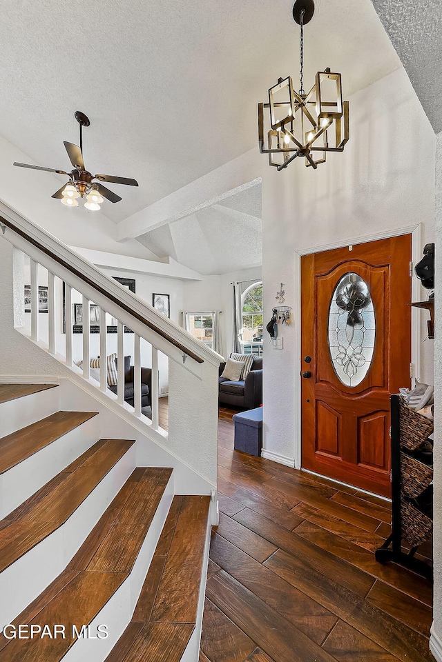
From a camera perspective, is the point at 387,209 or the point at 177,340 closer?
the point at 177,340

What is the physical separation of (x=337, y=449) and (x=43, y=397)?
233 centimetres

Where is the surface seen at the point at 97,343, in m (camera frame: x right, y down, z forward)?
(-2.31, 0.24, 5.55)

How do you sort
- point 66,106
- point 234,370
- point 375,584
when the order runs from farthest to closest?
point 234,370
point 66,106
point 375,584

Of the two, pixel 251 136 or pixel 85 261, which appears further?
pixel 251 136

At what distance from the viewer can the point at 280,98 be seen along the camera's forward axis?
278 cm

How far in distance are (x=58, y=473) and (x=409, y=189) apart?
2.88m

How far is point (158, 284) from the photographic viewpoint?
6484 millimetres

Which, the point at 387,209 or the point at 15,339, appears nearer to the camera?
the point at 15,339

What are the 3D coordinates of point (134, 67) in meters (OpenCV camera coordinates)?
(-0.82, -2.48, 2.79)

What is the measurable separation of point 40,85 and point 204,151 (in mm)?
1947

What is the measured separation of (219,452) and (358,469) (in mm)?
1420

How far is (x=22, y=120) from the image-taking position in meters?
4.03

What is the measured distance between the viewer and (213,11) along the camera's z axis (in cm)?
217

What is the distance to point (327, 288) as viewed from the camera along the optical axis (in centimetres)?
264

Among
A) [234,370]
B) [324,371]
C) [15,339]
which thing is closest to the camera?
[15,339]

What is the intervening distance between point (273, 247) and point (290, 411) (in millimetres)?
1650

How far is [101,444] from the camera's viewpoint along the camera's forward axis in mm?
1832

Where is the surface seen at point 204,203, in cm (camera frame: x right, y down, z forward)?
(-22, -169, 391)

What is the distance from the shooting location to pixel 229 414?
5.05 metres

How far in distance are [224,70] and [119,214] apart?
3.46 meters

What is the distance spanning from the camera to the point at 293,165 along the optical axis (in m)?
2.81

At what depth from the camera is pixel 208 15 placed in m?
2.21
